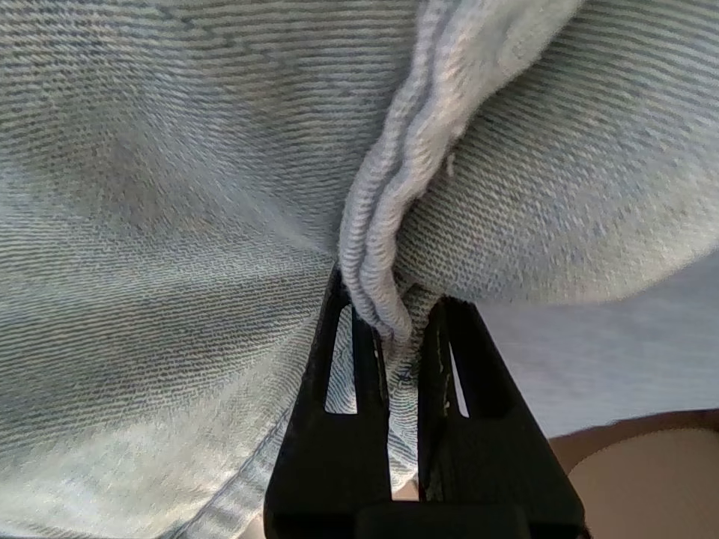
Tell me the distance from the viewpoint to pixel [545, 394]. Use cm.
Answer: ~17 cm
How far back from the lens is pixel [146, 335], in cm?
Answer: ~13 cm
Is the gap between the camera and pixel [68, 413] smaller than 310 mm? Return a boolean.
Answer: True
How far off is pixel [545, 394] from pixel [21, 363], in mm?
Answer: ~164 mm
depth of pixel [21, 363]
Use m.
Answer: ~0.12 m
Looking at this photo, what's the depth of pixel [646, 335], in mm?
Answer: ~150 mm
